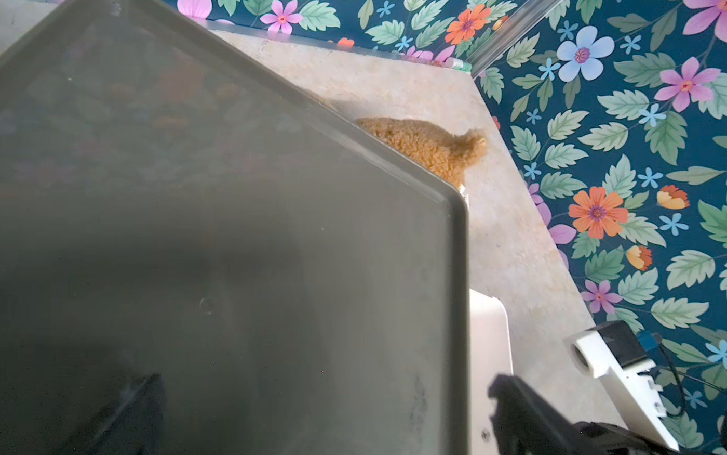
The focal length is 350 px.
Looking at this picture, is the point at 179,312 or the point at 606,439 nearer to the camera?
the point at 179,312

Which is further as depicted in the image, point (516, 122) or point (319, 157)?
point (516, 122)

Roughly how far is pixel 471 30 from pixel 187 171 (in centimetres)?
71.2

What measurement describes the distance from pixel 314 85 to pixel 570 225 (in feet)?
1.828

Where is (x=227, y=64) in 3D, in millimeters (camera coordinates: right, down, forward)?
(-59, -66, 140)

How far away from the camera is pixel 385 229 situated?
0.163 metres

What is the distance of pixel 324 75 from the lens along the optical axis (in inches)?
19.57

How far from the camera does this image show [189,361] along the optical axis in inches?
4.05

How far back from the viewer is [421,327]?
156 millimetres

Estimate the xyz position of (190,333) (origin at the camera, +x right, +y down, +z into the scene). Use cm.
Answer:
(-5.3, 3.0, 10.5)

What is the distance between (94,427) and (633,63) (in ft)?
2.578

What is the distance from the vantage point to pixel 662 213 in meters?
0.612

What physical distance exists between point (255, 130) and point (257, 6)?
419 millimetres

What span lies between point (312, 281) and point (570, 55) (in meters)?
0.736

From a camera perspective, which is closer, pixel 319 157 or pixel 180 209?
pixel 180 209

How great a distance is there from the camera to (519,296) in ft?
1.846

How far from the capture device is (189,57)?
0.131m

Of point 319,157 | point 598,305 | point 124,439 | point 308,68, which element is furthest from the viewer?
point 598,305

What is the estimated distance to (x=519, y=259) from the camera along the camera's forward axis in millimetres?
597

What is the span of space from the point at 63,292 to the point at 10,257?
15 millimetres

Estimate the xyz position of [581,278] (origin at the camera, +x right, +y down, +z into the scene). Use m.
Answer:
(0.414, 0.089, 0.717)

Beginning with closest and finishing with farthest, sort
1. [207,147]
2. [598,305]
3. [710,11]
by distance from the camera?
1. [207,147]
2. [710,11]
3. [598,305]

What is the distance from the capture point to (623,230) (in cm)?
65.5
